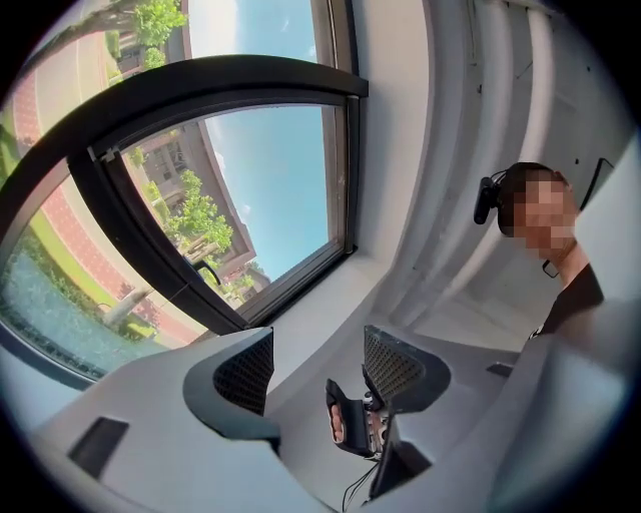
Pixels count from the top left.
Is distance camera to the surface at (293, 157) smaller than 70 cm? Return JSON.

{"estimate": true}

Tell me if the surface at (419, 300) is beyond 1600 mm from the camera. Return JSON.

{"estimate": false}

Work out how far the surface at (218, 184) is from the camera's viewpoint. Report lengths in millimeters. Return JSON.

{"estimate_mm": 355}

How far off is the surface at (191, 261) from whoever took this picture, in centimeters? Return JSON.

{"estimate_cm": 38.0}

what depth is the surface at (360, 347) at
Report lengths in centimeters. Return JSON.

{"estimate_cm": 132.3}

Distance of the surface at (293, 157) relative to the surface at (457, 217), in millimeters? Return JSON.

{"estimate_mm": 718}

